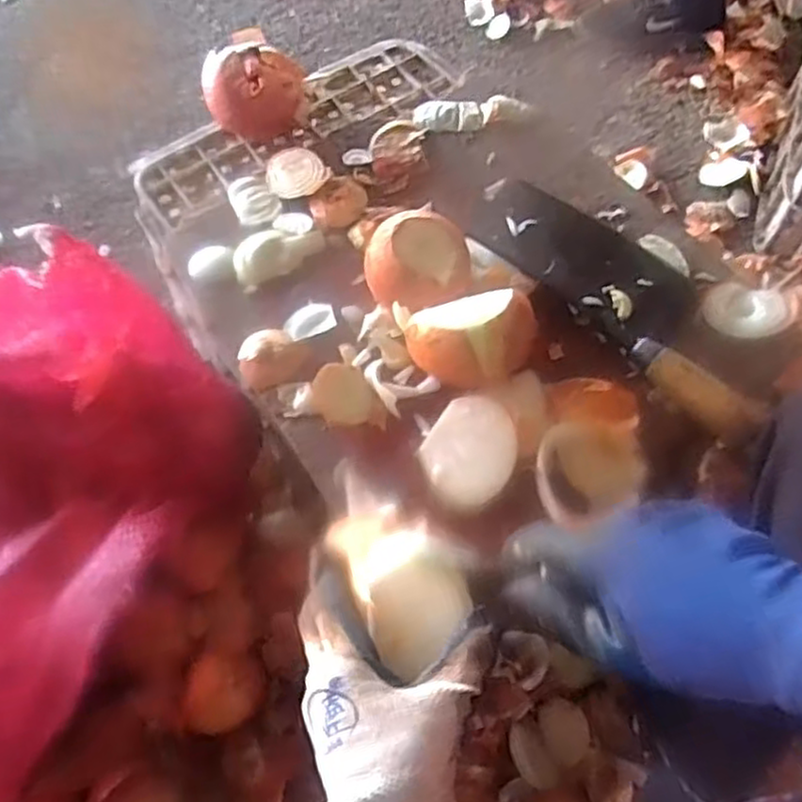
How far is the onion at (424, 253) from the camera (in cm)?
52.7
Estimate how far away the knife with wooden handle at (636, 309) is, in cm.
52.6
